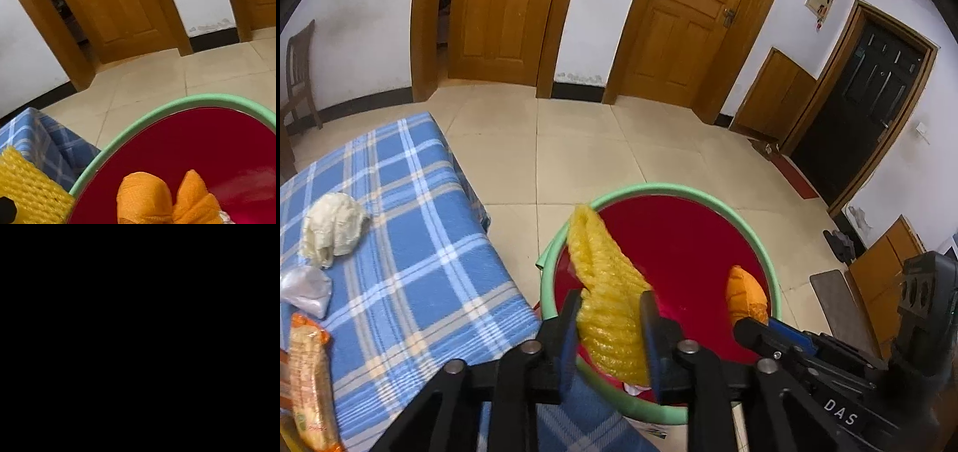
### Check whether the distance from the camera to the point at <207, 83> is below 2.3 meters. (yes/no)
yes

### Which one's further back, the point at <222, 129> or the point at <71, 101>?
point at <71, 101>

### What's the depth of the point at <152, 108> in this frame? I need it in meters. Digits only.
1.34

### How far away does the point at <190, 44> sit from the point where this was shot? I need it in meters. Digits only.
1.68

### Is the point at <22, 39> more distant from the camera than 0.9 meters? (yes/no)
yes

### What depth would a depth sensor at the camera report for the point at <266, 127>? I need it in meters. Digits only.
0.19

